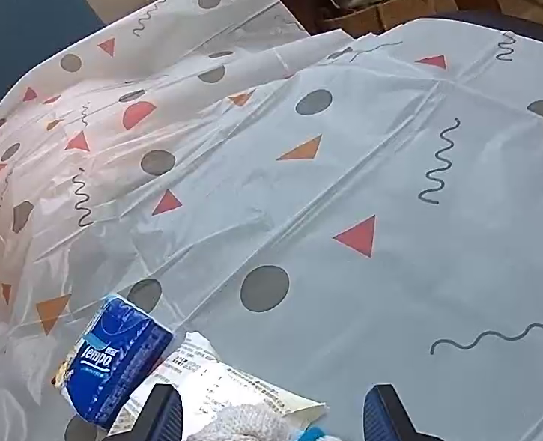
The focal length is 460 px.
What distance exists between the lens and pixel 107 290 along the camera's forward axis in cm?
32.2

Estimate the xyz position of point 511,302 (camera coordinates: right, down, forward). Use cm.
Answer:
(11.3, 3.6, 19.3)

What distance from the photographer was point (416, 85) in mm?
321

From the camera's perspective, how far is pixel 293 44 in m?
0.493

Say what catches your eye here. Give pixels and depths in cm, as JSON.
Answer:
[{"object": "patterned tablecloth", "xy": [508, 213], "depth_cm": 22.3}, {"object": "blue Tempo tissue pack", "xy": [118, 359], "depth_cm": 24.6}]

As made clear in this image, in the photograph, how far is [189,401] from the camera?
0.198 metres

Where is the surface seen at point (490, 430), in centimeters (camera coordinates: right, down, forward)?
(9.2, 8.5, 16.1)

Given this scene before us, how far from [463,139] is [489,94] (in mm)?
48

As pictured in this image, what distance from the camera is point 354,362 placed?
8.33 inches

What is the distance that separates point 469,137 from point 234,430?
0.747ft

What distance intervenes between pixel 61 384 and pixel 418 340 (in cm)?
21.0

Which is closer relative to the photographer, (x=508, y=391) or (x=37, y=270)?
(x=508, y=391)

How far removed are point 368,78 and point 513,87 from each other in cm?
11.6

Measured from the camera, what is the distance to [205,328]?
26.6 centimetres

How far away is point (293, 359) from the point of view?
0.746ft

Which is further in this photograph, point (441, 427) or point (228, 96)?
point (228, 96)

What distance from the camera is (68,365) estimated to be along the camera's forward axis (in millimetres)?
258

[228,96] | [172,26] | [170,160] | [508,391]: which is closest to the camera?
[508,391]
